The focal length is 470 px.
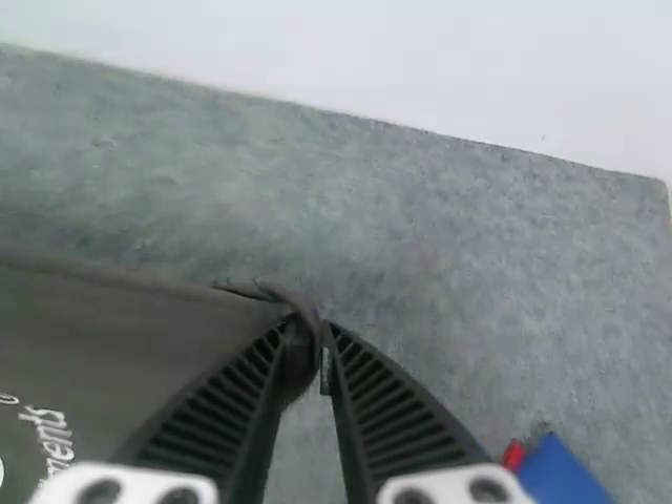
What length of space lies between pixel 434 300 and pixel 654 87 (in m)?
0.254

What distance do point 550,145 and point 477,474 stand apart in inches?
17.24

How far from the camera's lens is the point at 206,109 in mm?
383

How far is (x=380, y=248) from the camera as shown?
1.210 feet

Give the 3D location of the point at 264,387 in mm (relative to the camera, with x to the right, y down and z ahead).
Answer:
(-18, 30, 104)

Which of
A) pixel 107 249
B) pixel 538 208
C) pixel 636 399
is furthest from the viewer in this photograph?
pixel 538 208

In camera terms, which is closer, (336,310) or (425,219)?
(336,310)

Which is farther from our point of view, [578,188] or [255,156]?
[578,188]

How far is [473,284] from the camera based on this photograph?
0.377 m

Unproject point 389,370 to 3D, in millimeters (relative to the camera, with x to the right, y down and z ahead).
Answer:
(10, 27, 108)

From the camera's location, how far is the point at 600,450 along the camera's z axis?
34.3 centimetres

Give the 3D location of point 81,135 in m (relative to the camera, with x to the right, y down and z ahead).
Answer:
(-0.191, -0.084, 0.344)

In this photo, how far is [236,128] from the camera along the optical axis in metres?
0.382

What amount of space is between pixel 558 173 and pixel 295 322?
15.94 inches

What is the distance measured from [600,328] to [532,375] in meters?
0.084

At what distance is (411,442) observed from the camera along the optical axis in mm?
87

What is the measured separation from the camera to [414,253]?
14.77 inches

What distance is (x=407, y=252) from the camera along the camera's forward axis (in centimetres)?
37.4

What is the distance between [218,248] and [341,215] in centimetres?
9.8

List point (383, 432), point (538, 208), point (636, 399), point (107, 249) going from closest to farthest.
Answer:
point (383, 432)
point (107, 249)
point (636, 399)
point (538, 208)

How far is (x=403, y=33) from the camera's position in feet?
1.152

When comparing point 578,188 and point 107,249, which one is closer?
point 107,249

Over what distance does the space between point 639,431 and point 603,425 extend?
33 millimetres
